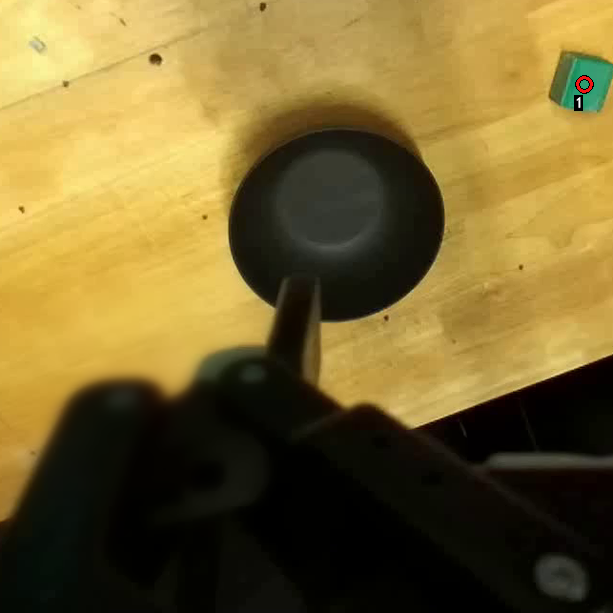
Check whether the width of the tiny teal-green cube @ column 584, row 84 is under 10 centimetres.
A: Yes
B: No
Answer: A
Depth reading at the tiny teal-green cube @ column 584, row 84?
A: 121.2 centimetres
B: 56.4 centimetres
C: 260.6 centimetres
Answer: B
